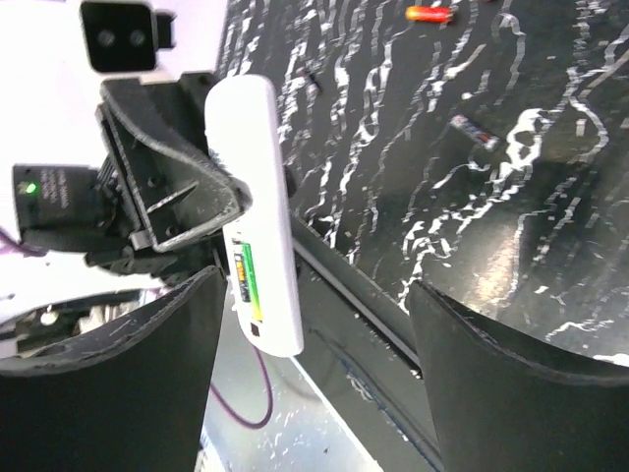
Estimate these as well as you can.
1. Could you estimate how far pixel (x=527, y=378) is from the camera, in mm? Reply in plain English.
Relative to the camera, pixel (x=527, y=378) sits at a depth of 64 mm.
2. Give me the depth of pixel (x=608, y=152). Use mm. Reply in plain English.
From where the picture was taken, pixel (x=608, y=152) is about 243 mm away.
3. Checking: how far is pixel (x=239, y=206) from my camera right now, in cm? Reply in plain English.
Along the camera's viewing axis, pixel (x=239, y=206) is 16.8 cm out.
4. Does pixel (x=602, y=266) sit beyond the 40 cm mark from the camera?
no
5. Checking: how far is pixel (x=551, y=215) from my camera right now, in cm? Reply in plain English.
Measured from the camera, pixel (x=551, y=215) is 27.0 cm away.
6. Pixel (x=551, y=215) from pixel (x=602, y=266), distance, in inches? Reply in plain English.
The distance separating pixel (x=551, y=215) and pixel (x=602, y=266) is roughly 1.8 in.
